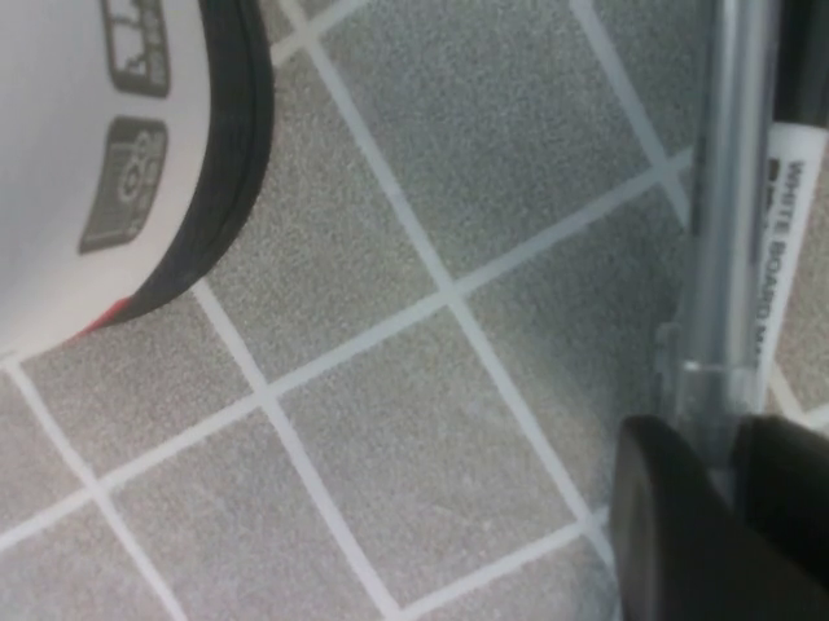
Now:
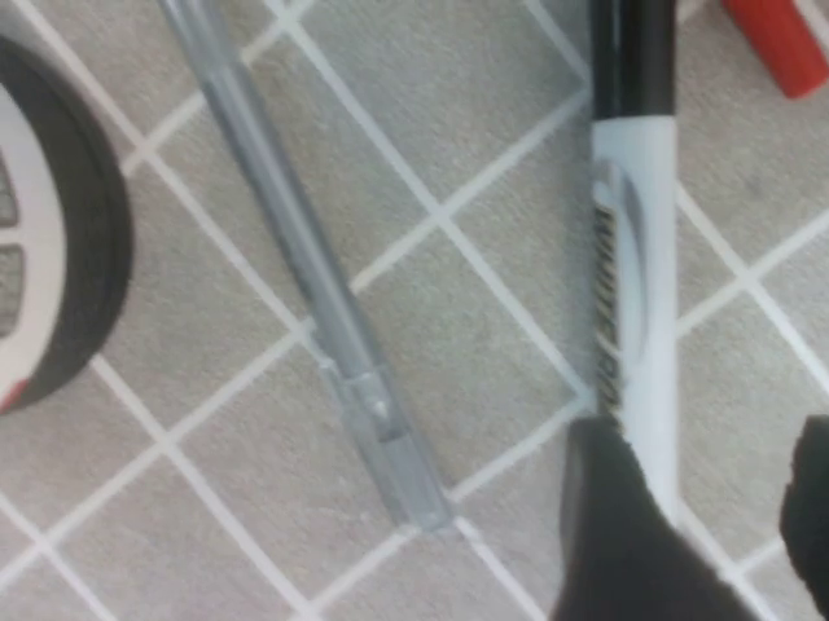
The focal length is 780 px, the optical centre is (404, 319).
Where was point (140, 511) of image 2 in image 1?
[220, 471]
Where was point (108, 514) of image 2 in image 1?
[181, 467]
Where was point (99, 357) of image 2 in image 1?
[202, 283]
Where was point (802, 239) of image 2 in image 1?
out of view
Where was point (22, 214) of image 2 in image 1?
[174, 84]
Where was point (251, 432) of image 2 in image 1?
[370, 402]
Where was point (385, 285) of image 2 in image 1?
[571, 253]
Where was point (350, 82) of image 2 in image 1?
out of view
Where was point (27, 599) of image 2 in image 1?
[68, 548]
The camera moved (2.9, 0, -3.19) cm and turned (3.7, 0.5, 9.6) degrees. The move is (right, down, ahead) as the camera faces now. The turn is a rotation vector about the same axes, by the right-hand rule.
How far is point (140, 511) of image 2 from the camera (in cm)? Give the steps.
Match in image 1: (220, 471)
Lens distortion: small
Corrected for the turn = (220, 471) rotated by (-3.7, -0.5, -9.6) degrees = (243, 554)
Parallax in x = 243 - 140 = 103 px
Pixels from centre = 243 - 404 = -161 px
Depth = (focal length * move right - pixels from centre * move ahead) / parallax = (780 * 2.9 - (-161) * (-3.19)) / 103 = (2262 - 513.59) / 103 = 1748.41 / 103 = 17.0 cm
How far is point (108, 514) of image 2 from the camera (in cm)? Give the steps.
Match in image 1: (181, 467)
Lens distortion: small
Corrected for the turn = (181, 467) rotated by (-3.7, -0.5, -9.6) degrees = (203, 557)
Parallax in x = 203 - 108 = 95 px
Pixels from centre = 203 - 404 = -201 px
Depth = (focal length * move right - pixels from centre * move ahead) / parallax = (780 * 2.9 - (-201) * (-3.19)) / 95 = (2262 - 641.19) / 95 = 1620.81 / 95 = 17.1 cm
